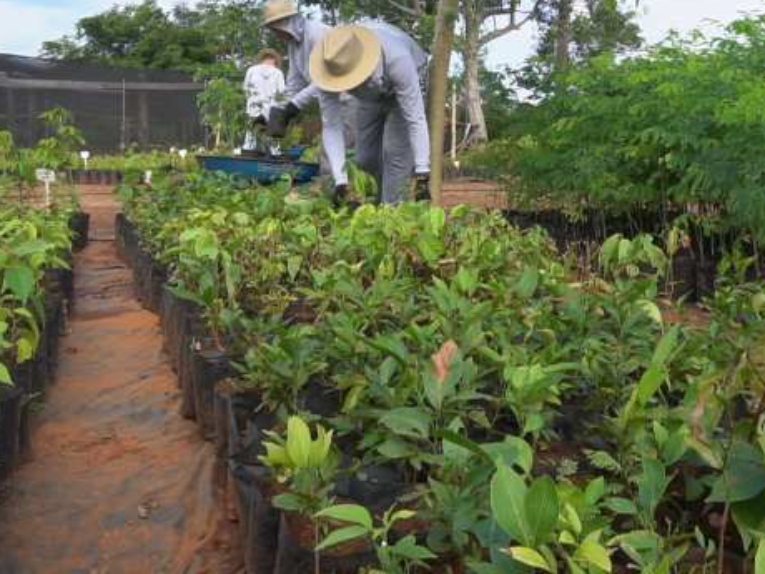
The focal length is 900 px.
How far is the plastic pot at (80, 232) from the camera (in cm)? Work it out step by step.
Edge pixels: (79, 209), (79, 250)
Actual span ≈ 31.1 cm
Span in the image = 250 - 209 = 41 px
Distance = focal length · actual span / span in the image = 900 · 31.1 / 41 = 682.7 cm
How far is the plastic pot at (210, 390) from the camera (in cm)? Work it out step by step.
Edge pixels: (213, 349), (209, 439)
Actual span ≈ 26.9 cm
Span in the image = √((213 - 209)² + (439 - 349)²) = 90 px
Distance = focal length · actual span / span in the image = 900 · 26.9 / 90 = 269.0 cm
